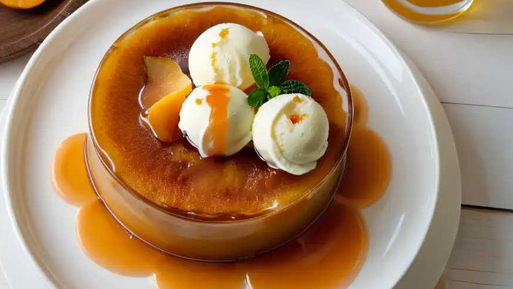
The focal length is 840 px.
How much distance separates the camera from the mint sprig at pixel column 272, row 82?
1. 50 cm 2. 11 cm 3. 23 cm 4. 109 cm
1
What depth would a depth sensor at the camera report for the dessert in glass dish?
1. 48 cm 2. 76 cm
1
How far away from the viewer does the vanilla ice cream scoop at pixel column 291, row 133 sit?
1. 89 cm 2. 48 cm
2
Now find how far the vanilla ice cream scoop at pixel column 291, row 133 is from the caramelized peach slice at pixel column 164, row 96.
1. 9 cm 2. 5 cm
1
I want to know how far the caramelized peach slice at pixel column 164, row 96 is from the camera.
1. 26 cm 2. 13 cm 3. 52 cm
3
